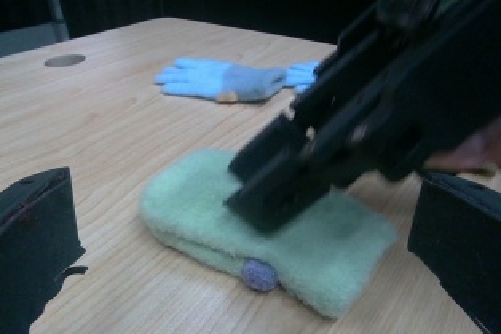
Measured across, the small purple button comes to 1 cm.
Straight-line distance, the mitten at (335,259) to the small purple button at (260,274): 3 cm.
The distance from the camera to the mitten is 14 cm.
